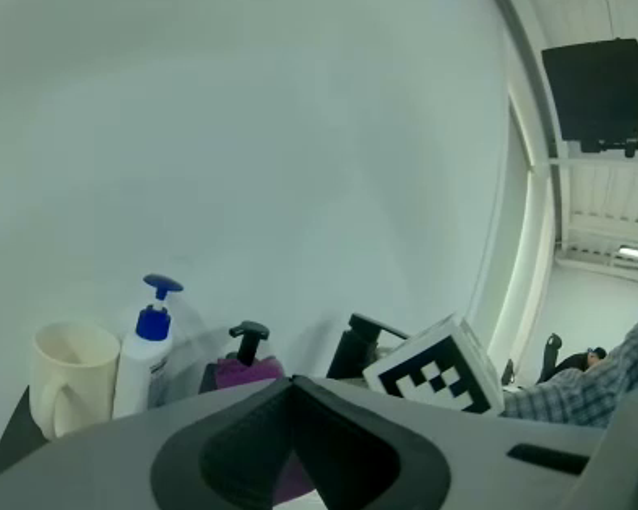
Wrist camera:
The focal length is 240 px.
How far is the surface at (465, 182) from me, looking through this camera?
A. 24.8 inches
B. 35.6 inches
A
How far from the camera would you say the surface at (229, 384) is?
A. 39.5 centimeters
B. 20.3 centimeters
B
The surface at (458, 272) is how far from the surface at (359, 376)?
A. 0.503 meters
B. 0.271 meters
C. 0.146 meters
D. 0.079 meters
A
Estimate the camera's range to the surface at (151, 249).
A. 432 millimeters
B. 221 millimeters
B
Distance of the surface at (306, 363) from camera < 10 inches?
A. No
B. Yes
A
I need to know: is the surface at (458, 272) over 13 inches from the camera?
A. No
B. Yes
B
